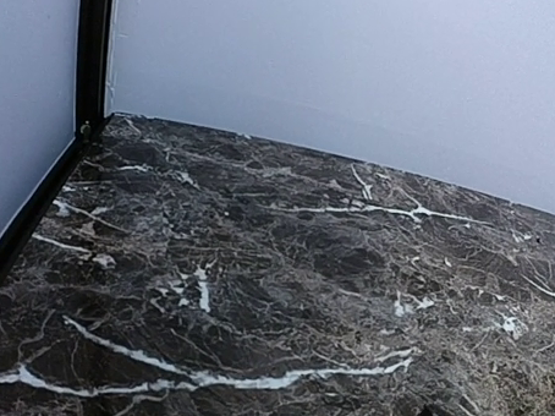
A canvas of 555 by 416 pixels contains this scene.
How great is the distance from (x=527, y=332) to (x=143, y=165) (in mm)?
385

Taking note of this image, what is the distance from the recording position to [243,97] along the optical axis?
0.490 m

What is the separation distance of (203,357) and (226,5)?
0.369m

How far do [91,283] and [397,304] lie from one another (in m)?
0.224

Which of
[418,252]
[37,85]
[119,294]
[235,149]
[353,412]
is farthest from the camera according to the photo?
[235,149]

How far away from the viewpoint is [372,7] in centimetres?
43.4

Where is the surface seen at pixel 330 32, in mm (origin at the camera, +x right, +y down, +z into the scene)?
(64, -199, 450)

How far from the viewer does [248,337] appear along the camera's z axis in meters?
0.251

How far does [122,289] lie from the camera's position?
25.3cm

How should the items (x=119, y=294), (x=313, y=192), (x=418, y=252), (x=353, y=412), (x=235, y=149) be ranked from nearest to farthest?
(x=353, y=412) → (x=119, y=294) → (x=418, y=252) → (x=313, y=192) → (x=235, y=149)

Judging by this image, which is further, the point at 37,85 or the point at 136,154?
the point at 136,154

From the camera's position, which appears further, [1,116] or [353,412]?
[1,116]

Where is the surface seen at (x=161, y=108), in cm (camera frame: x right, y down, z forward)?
(-14.0, -12.3, 49.2)

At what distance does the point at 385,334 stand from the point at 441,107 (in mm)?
337

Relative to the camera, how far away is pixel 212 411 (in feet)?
0.666

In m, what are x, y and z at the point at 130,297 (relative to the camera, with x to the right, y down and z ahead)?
(-0.092, 0.057, 0.250)

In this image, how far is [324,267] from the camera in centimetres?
32.5

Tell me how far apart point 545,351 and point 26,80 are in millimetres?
504

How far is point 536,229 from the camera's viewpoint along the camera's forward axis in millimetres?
495

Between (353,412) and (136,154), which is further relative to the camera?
(136,154)

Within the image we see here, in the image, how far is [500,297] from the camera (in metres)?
0.352

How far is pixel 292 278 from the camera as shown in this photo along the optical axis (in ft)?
1.002

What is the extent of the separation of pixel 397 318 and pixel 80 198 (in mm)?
266
